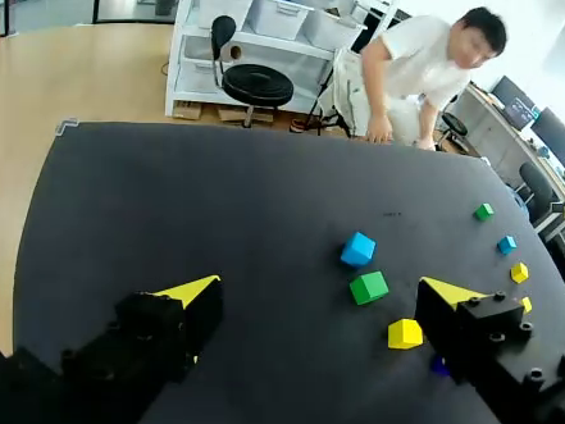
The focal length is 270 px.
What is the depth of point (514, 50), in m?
2.323
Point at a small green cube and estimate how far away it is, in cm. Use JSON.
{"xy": [483, 212], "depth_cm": 54.8}
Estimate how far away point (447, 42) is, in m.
0.811
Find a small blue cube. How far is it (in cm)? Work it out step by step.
Location: (359, 252)
Endpoints: (351, 266), (366, 236)
Size in pixels = sqrt((366 - 351)^2 + (266 - 236)^2) = 34 px
True size ≈ 4.3 cm
Depth = focal length * true size / size in pixels = 270 * 4.3 / 34 = 34.1 cm
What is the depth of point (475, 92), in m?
2.416
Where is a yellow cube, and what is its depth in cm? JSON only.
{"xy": [404, 333], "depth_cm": 26.3}
